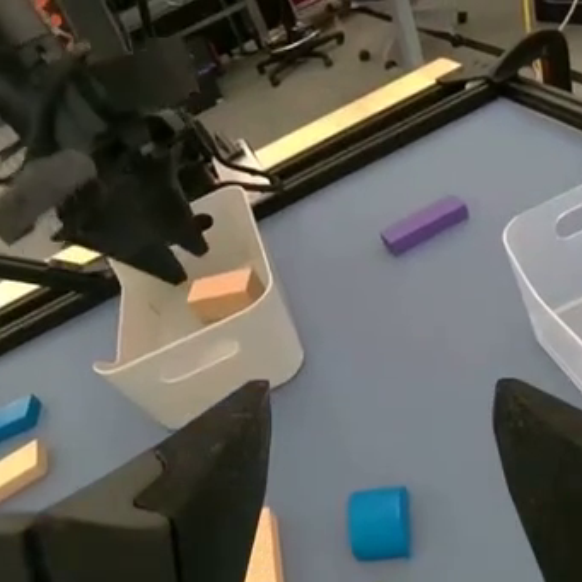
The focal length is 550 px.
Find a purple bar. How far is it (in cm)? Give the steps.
Position in the image: (424, 226)
Endpoints: (384, 245), (464, 203)
Span in pixels = sqrt((464 - 384)^2 + (245 - 203)^2) = 90 px
True span: about 7.7 cm
Depth = focal length * true span / span in pixels = 550 * 7.7 / 90 = 47.1 cm
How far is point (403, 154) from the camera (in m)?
0.597
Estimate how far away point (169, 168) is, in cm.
37.9
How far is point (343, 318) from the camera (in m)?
0.440
